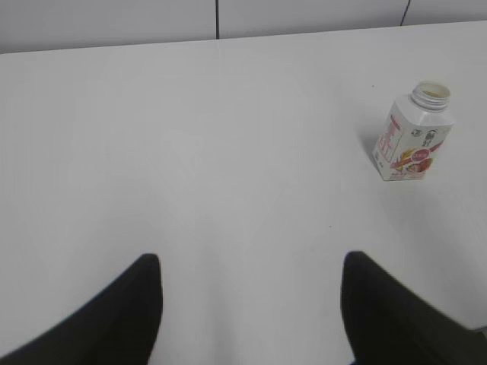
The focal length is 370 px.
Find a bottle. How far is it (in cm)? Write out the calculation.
Pixel: (412, 133)
Edge pixels: (390, 180), (438, 83)
Apparent span = √((438 - 390)² + (180 - 83)²) = 108 px
Physical span ≈ 12.7 cm
Distance = focal length × physical span / apparent span = 370 × 12.7 / 108 = 43.5 cm
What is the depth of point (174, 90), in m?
0.60
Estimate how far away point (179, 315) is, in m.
0.35
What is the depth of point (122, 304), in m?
0.09
